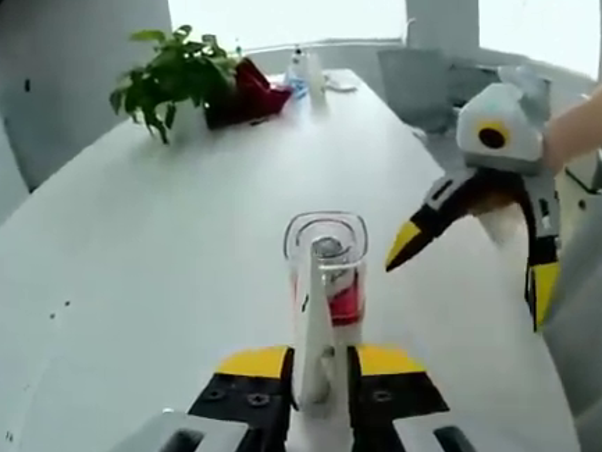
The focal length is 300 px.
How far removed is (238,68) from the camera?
31.54 inches

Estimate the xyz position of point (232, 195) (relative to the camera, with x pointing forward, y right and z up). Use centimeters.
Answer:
(50.8, -12.0, 5.3)

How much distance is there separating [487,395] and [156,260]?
434 millimetres

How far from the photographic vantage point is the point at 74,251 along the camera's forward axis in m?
0.421

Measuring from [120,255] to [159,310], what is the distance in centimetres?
15.4

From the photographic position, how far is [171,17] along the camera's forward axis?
1.691 metres

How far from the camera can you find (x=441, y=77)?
1.327 meters

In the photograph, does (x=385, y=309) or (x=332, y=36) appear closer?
(x=385, y=309)

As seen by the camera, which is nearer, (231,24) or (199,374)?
(199,374)

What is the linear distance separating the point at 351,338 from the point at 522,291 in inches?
10.44

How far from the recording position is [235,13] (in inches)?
68.56

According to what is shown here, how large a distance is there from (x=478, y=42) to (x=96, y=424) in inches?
113.60

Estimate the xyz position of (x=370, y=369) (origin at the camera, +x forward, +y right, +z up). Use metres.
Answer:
(0.087, 0.023, -0.047)

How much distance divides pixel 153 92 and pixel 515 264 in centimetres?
85.1

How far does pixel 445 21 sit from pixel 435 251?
2.323m

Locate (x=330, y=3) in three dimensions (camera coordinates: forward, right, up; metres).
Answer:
(1.726, 0.216, 1.643)

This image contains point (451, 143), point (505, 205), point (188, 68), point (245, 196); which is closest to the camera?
point (505, 205)

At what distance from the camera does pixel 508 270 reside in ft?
0.991

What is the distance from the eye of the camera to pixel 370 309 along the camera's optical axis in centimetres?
29.6

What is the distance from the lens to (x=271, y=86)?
921mm

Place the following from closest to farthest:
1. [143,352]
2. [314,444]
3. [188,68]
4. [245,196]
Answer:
[314,444] → [143,352] → [245,196] → [188,68]

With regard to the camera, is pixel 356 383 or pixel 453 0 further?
pixel 453 0

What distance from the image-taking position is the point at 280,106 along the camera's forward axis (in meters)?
0.882
